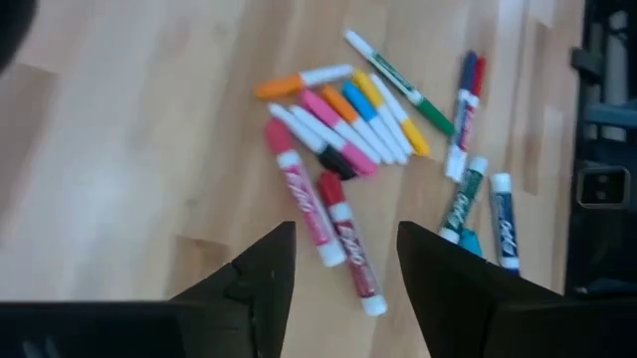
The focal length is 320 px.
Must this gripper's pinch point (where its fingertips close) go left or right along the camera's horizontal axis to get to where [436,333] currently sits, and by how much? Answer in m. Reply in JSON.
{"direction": "right", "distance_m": 0.019}

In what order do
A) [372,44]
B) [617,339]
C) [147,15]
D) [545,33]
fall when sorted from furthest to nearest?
[545,33], [372,44], [147,15], [617,339]

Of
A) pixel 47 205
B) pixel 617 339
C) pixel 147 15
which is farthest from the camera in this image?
pixel 147 15

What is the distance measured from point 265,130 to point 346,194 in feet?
0.277

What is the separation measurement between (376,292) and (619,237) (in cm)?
28.8

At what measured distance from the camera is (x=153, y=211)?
21.8cm

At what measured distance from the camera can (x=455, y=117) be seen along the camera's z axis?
0.315 m

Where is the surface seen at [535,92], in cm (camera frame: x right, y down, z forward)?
(24.9, -10.3, 36.8)

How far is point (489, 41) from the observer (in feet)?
1.145

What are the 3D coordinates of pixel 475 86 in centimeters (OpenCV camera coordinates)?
(15.6, -9.7, 32.2)

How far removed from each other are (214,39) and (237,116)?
62 mm

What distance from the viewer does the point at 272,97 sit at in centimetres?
25.5

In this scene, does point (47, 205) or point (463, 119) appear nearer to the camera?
point (47, 205)

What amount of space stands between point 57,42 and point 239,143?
131 mm

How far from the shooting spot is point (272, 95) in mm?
250

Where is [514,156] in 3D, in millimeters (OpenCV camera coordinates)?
(209, -27, 346)

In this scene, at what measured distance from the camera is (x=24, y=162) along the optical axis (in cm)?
19.5

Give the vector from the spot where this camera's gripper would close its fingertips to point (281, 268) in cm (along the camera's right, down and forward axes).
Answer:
(-2.0, 0.2, -2.9)

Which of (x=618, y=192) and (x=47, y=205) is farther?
(x=618, y=192)

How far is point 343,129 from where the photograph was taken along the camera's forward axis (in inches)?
10.39

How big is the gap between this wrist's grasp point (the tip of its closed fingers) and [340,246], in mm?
147

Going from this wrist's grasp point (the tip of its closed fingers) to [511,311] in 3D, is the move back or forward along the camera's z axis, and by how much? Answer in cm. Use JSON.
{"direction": "back", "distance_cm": 5.5}

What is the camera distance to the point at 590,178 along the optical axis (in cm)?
35.6

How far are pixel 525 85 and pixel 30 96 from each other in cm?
44.8

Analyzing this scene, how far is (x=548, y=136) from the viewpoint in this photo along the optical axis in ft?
1.211

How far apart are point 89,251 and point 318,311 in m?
0.164

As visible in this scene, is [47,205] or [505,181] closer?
[47,205]
